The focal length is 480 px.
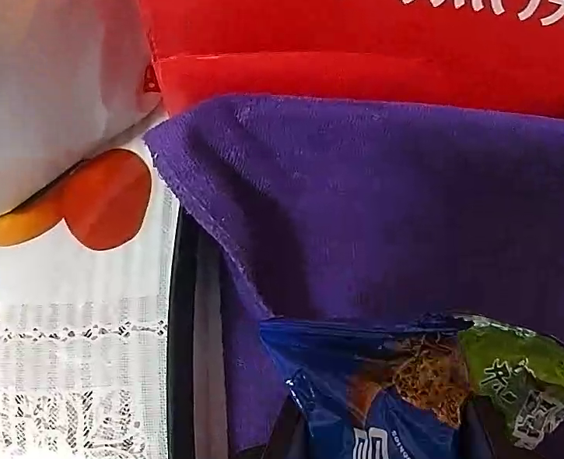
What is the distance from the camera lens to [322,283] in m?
0.174

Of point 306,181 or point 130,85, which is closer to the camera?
point 306,181

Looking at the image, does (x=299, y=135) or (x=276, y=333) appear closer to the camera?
(x=276, y=333)

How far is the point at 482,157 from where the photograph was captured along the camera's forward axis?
0.182 m

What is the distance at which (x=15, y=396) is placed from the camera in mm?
159

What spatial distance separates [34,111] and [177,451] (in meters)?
0.136

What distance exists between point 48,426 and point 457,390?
145 millimetres

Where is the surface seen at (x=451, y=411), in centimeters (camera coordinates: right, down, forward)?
(3.7, 4.1, 9.7)

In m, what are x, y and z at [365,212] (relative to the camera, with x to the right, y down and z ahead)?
(0.032, -0.007, 0.186)

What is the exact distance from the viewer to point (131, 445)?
0.496 feet

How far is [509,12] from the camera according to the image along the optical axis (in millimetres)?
146

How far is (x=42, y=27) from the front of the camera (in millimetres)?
151

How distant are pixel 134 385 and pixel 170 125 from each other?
0.301 ft

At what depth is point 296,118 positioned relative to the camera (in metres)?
0.174

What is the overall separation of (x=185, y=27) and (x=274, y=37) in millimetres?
33

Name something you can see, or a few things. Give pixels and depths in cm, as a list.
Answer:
- purple towel (474, 230): 18.3 cm
- green snack packet (524, 378): 11.0 cm
- blue cookie packet (387, 447): 9.3 cm

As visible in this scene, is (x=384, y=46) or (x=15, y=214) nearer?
(x=384, y=46)

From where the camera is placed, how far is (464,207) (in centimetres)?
18.7
